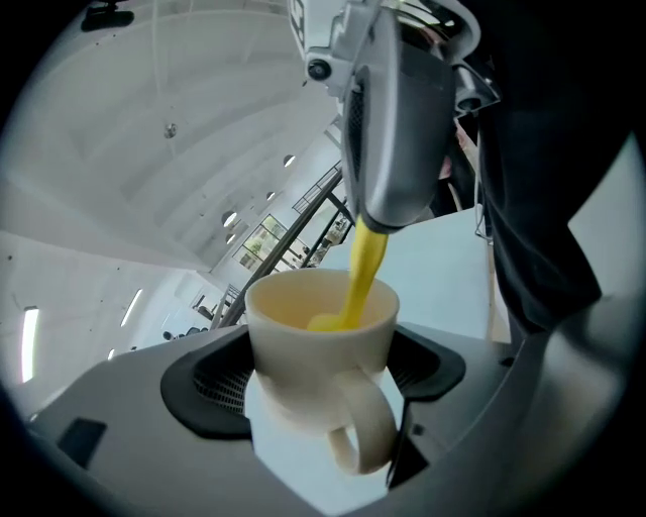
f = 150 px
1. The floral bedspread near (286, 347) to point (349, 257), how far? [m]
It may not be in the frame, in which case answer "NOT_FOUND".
NOT_FOUND
2. Any cream ceramic cup in view? (Y/N)
Y.
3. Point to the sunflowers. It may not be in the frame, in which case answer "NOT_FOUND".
NOT_FOUND
